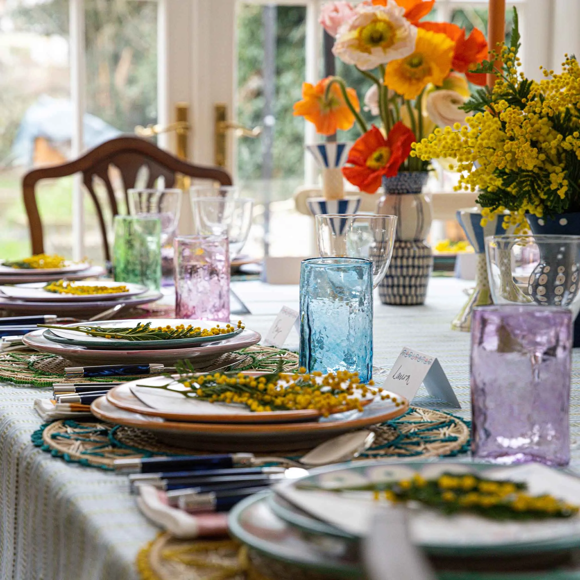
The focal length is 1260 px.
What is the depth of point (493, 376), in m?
1.02
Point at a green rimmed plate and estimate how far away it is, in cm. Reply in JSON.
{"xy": [137, 344], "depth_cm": 139.0}
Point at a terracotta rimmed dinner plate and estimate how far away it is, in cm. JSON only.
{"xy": [250, 431], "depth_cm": 102.1}
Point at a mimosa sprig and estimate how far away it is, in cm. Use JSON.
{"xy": [278, 391], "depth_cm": 109.1}
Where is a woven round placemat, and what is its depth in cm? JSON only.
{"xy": [143, 442], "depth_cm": 108.5}
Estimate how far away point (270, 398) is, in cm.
107.5
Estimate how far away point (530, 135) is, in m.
1.60
